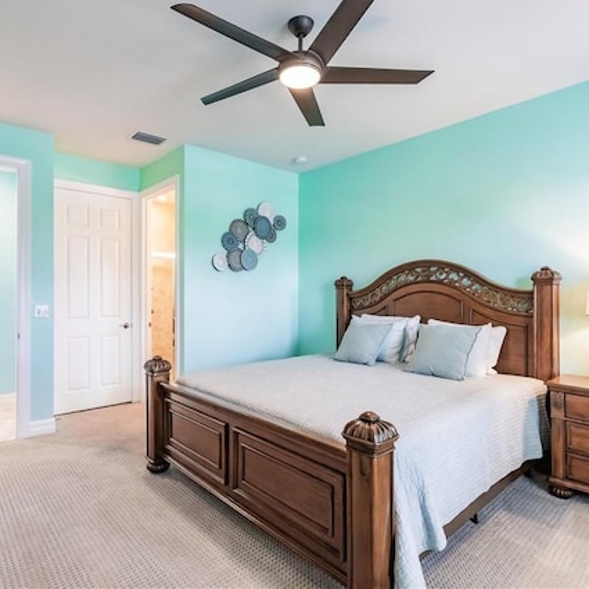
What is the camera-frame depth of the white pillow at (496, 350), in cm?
310.5
